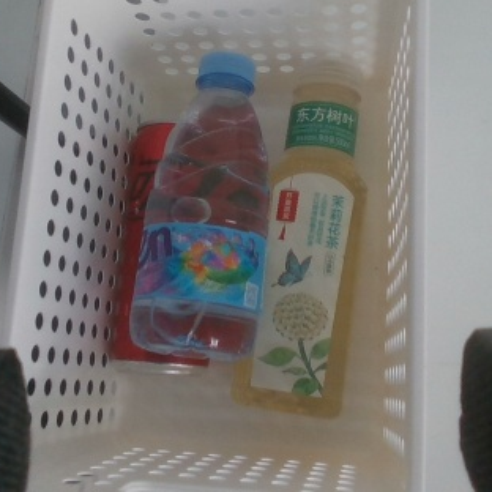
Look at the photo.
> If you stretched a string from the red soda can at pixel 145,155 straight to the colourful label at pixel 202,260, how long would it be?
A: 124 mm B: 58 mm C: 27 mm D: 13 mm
A: 124 mm
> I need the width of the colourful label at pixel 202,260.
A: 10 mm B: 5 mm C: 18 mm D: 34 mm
D: 34 mm
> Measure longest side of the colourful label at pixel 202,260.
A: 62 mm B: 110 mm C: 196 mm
A: 62 mm
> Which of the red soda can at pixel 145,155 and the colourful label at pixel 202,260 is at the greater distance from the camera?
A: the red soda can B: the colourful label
A: the red soda can
